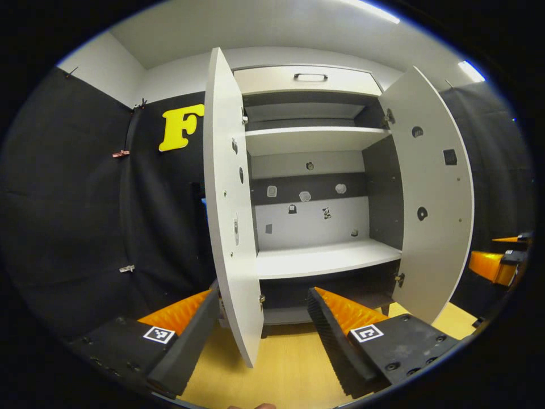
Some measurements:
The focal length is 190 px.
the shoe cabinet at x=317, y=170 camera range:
72.4 cm
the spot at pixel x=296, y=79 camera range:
44.0 cm
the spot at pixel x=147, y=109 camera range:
82.0 cm
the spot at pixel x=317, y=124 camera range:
69.6 cm
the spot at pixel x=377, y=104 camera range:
46.0 cm
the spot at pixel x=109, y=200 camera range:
67.4 cm
